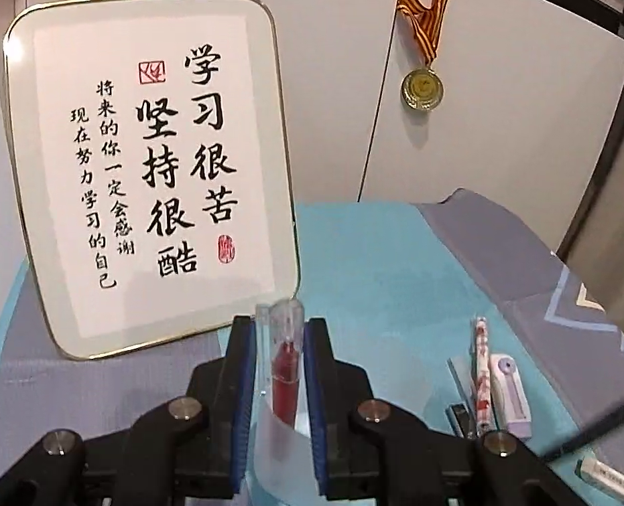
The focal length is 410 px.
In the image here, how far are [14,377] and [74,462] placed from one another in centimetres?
23.0

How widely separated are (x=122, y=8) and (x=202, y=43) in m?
0.061

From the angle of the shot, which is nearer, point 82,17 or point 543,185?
point 82,17

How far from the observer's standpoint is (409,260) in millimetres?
402

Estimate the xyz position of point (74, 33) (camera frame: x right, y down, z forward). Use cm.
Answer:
(-14.9, -13.7, 20.0)

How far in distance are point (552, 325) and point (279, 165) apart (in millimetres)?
299

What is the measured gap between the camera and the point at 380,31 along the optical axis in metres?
0.507

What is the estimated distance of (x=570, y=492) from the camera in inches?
2.13

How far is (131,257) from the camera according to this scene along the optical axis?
0.827 feet

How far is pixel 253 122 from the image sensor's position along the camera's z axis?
0.278 meters

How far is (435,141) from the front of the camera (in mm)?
632

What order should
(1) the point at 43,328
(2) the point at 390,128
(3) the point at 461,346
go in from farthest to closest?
(2) the point at 390,128 > (3) the point at 461,346 > (1) the point at 43,328

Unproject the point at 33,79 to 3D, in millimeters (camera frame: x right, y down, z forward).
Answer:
(-171, -105, 193)

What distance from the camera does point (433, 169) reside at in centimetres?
66.4

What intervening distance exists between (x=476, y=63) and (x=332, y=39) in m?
0.235

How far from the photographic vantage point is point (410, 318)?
0.336m

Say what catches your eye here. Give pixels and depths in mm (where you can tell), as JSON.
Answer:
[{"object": "lilac-and-white correction-tape case", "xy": [513, 389], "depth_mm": 270}, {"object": "gold-rimmed white calligraphy board", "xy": [148, 172], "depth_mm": 247}, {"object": "clear cap", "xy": [285, 379]}, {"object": "translucent plastic cup", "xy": [282, 460]}]

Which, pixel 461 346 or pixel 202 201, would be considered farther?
pixel 461 346
